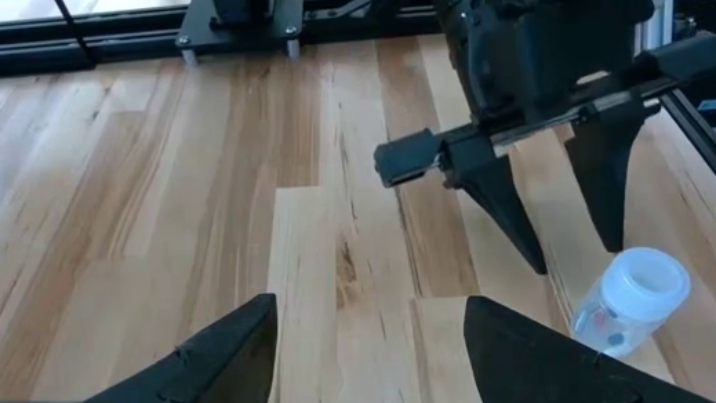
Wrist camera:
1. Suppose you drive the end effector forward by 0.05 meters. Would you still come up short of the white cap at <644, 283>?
yes
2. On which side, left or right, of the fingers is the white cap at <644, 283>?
right
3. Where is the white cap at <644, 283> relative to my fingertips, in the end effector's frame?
right: 0.133 meters, down: 0.035 meters and forward: 0.093 meters
